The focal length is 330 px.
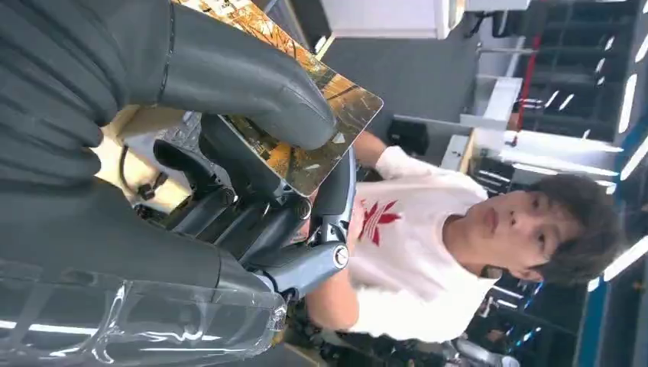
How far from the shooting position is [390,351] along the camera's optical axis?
177.9 centimetres

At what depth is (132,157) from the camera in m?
0.44

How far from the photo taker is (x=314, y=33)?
69.2 centimetres

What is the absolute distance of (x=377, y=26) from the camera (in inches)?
25.30

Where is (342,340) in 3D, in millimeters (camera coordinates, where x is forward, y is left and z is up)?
(1927, -103, -903)

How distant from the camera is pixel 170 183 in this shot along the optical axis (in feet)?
1.61

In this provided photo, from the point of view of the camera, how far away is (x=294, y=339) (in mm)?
2418

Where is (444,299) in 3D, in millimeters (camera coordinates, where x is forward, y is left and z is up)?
(655, -237, -225)

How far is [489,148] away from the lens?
9.662ft

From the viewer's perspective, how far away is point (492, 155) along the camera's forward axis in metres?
2.95

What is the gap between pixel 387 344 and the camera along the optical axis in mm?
1805
